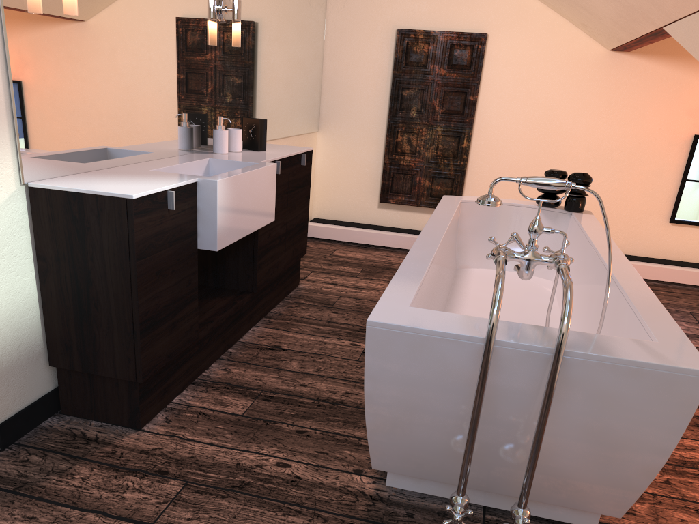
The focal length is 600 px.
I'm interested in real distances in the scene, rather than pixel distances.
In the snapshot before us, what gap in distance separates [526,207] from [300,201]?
1263mm

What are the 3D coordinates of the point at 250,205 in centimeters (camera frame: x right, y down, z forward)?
(-41, -34, 252)

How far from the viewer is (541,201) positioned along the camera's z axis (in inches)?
62.4

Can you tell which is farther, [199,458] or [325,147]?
[325,147]

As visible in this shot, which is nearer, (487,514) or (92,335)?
(487,514)

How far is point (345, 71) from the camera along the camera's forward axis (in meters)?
4.68

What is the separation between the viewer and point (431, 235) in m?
2.44

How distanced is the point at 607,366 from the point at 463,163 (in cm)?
342

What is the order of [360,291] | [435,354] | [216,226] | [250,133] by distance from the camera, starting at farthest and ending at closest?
[360,291], [250,133], [216,226], [435,354]

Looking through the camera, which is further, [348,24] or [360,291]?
[348,24]

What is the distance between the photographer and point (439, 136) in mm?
4609

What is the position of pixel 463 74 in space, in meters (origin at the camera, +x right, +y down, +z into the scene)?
(0.83, -1.56, 4.43)

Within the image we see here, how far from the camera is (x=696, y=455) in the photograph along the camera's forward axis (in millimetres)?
2252

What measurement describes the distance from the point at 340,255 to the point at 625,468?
123 inches

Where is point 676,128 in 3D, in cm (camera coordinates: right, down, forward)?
(231, -111, 426)

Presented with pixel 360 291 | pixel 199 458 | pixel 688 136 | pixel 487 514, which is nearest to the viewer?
pixel 487 514

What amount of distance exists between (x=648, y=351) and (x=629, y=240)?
347 cm

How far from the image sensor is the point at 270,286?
3.27m

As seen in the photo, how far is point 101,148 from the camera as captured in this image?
221 cm

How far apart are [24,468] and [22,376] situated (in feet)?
1.00

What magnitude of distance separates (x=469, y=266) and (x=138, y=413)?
6.43 feet

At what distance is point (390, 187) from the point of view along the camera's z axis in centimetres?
481

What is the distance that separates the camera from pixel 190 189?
2158mm
